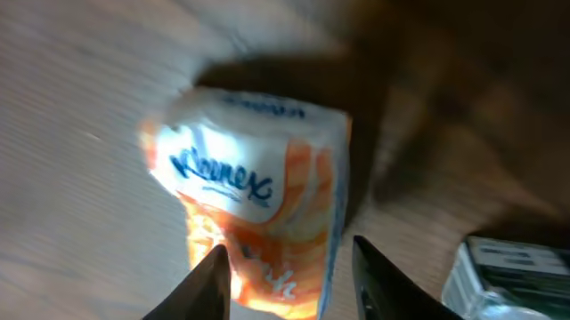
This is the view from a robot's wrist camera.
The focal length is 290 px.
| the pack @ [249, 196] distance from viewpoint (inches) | 3.1 |
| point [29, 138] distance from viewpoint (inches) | 4.8 |
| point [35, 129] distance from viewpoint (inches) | 4.7 |
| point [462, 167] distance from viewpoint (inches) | 3.5 |
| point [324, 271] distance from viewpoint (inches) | 3.7 |
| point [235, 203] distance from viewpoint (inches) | 3.2 |
